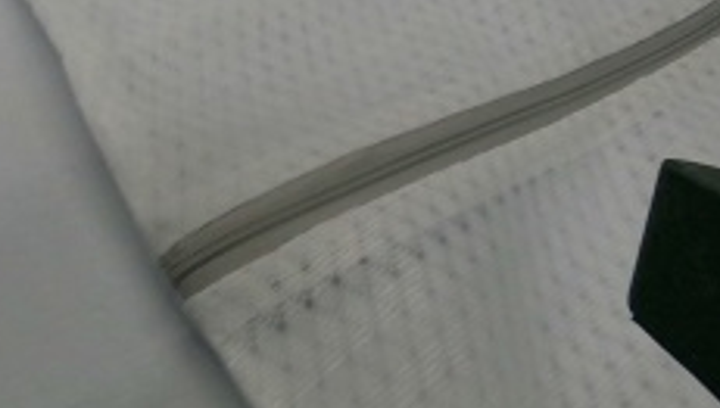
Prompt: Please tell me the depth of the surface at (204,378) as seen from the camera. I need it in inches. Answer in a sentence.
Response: It's about 5.2 in away.

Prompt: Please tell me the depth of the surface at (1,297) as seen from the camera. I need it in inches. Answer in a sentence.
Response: It's about 5.2 in away.

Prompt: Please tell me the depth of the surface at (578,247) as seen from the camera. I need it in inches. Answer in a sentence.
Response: It's about 6.4 in away.

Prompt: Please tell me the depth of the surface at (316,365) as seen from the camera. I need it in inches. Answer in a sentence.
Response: It's about 5.4 in away.

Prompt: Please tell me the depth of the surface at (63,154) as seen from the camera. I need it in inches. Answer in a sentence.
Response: It's about 6.1 in away.

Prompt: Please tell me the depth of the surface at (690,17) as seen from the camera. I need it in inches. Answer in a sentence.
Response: It's about 8.4 in away.

